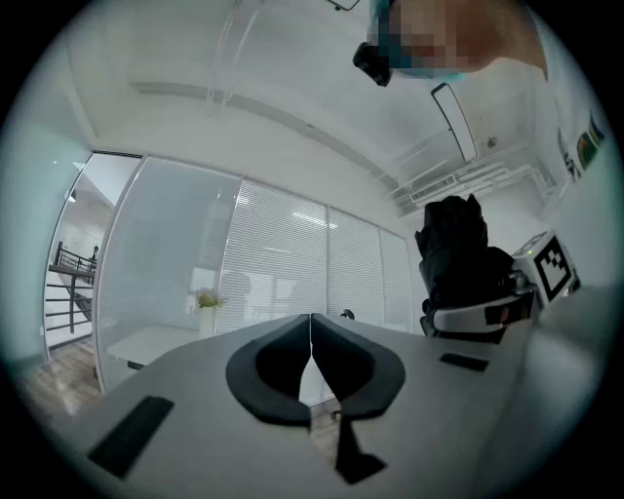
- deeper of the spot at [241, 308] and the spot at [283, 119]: The spot at [283, 119]
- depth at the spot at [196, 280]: 1.0 m
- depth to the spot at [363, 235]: 2.2 m
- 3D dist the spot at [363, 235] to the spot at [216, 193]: 2.0 m
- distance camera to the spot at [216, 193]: 1.2 m
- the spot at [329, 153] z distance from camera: 2.2 m
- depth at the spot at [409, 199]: 3.0 m
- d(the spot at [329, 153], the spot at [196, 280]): 2.6 m
